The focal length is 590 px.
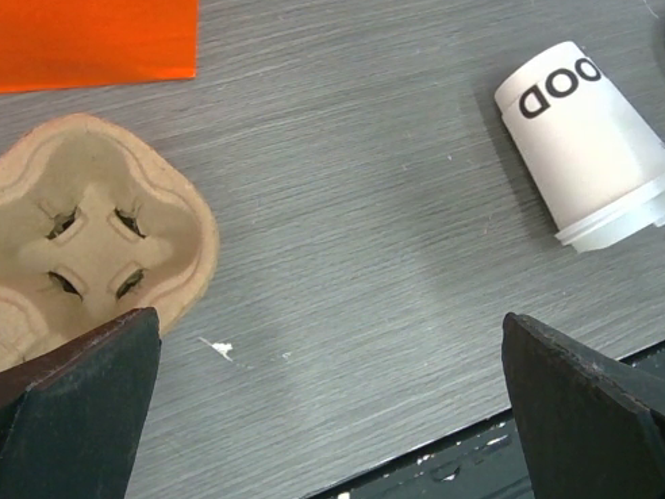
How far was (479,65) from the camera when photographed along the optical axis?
41.8 centimetres

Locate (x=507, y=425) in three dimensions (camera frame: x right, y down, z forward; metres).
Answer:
(0.116, 0.116, 0.383)

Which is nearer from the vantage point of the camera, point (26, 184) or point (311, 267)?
point (26, 184)

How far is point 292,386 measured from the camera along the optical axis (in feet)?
1.167

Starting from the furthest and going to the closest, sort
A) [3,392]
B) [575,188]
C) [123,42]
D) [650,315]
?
1. [650,315]
2. [575,188]
3. [123,42]
4. [3,392]

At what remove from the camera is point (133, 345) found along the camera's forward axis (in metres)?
0.131

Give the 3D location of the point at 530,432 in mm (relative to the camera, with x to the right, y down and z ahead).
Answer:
(44, 40, 128)

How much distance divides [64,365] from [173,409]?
0.250m

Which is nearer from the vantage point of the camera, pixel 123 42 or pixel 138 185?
pixel 138 185

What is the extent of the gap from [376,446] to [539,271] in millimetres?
165

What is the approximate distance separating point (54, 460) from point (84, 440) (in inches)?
0.44

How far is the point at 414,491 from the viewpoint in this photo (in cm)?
36.2

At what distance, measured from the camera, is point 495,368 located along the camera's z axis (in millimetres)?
387

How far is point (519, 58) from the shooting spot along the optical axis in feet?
1.401

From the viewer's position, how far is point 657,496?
77mm

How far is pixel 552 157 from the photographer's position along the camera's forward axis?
13.88 inches

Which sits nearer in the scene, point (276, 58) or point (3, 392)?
point (3, 392)

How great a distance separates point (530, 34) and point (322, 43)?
161 mm

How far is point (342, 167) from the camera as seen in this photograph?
15.09 inches

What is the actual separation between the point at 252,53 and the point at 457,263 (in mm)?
193

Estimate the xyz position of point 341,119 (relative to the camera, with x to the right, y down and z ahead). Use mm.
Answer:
(6, -86, 388)

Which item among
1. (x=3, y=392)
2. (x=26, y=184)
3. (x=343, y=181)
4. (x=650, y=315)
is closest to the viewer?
(x=3, y=392)

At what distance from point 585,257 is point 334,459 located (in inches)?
8.91
